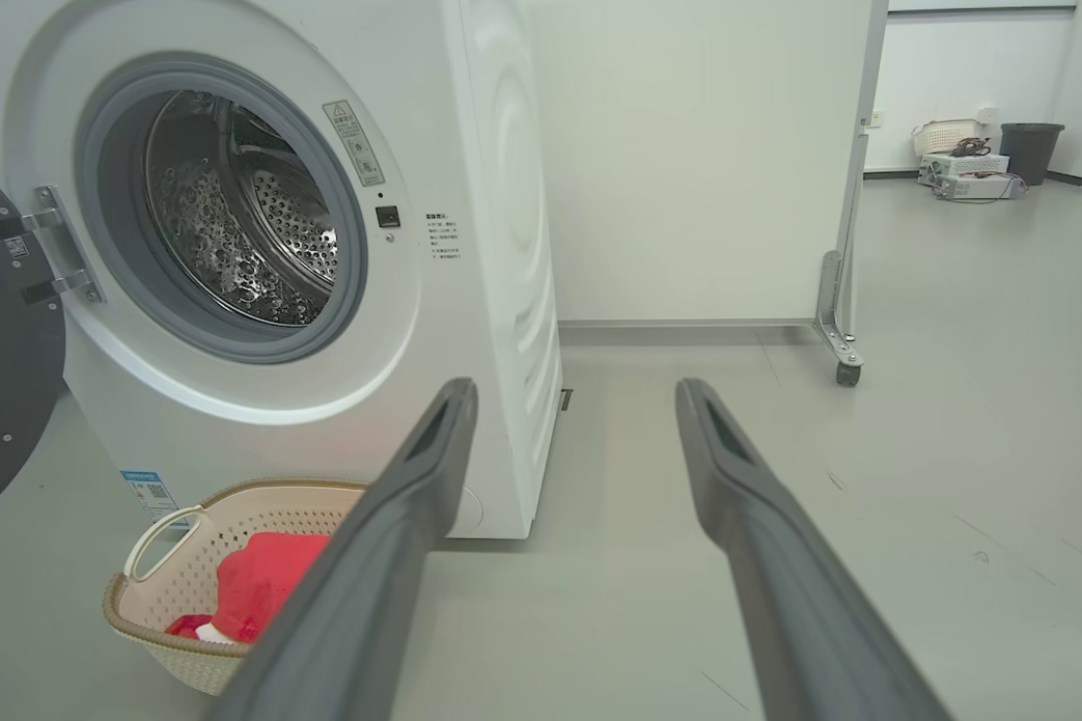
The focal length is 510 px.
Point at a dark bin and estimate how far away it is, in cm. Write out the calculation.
Position in the image: (1030, 153)
Endpoints: (1000, 152), (1052, 154)
Size in the image = sqrt((1052 - 1000)**2 + (154 - 152)**2) = 52 px
Actual size ~ 27.8 cm
Depth = focal length * actual size / size in the image = 510 * 27.8 / 52 = 272.7 cm
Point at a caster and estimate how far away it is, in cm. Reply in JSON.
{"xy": [849, 375], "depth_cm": 101.4}
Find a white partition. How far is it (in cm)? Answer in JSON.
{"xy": [702, 149], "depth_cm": 100.0}
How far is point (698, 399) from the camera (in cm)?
11.5
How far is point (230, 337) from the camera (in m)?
0.62
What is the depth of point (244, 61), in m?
0.46
